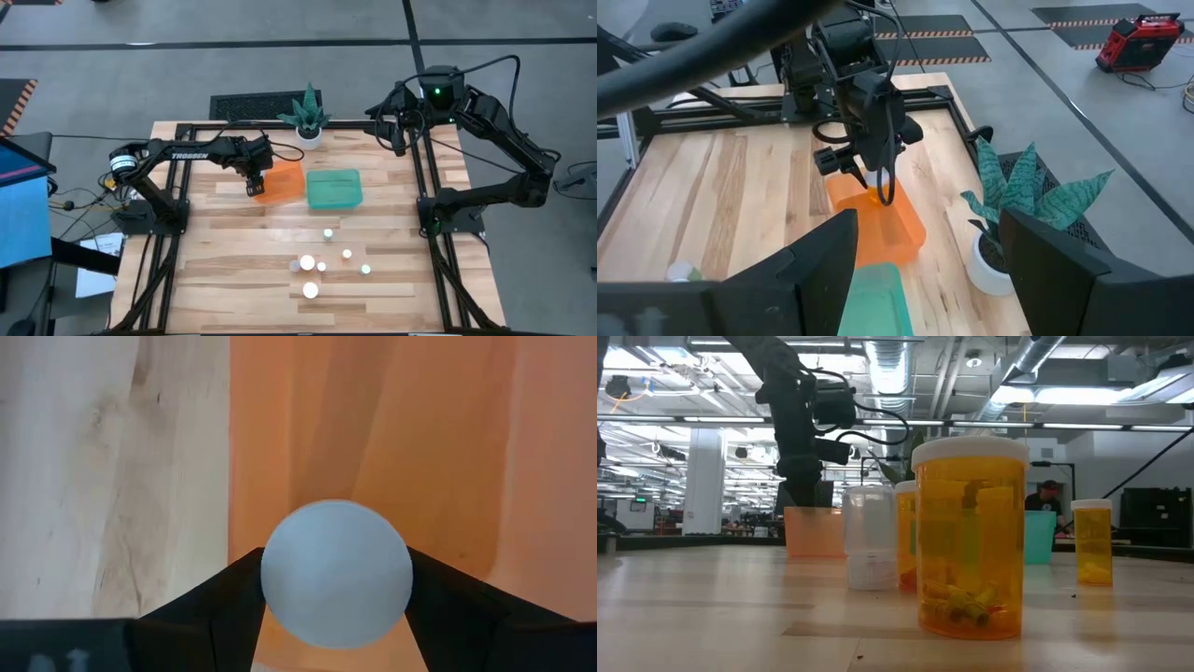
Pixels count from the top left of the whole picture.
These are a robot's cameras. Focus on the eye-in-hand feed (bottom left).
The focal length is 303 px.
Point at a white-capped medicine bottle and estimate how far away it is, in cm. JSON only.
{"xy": [337, 572], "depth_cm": 8.7}
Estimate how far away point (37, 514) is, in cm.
18.4
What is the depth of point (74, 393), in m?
0.173
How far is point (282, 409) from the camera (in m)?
0.159
